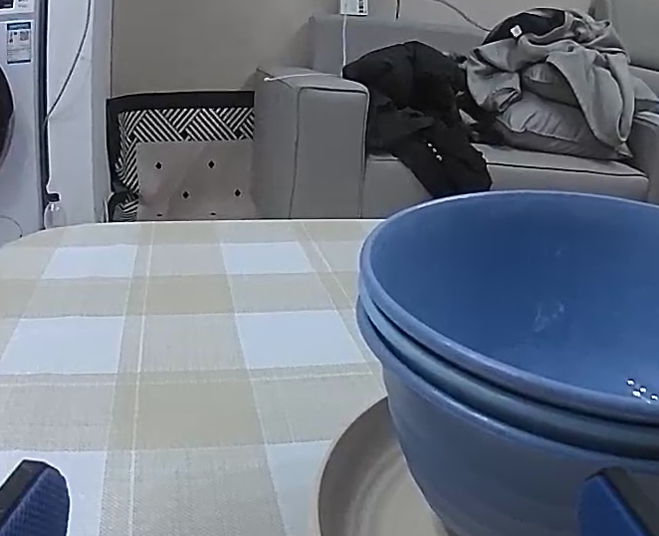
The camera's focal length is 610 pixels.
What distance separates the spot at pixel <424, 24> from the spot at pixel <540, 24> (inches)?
Close to 18.2 in.
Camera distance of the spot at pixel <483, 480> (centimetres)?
The camera is 15.7 cm from the spot at pixel <483, 480>.
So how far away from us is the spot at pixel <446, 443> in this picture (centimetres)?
About 16.0 cm from the camera.
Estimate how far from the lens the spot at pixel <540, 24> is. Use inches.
Roughly 84.6 in from the viewpoint.
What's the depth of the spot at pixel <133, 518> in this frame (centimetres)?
Its depth is about 23.7 cm.
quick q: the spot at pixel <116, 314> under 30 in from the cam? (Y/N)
Y
